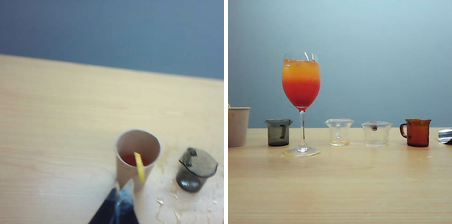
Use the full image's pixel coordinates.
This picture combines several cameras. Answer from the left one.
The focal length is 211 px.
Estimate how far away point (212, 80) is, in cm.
69.8
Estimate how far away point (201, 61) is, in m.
0.667
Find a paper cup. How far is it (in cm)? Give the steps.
Location: (125, 171)
Edges: (130, 177), (142, 130)
Apparent span = √((142 - 130)² + (177 - 130)²) = 49 px
Actual span ≈ 7.9 cm
Depth = focal length · actual span / apparent span = 211 · 7.9 / 49 = 34.0 cm
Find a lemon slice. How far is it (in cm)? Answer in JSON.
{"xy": [139, 167], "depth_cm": 28.3}
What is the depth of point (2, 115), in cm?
45.7
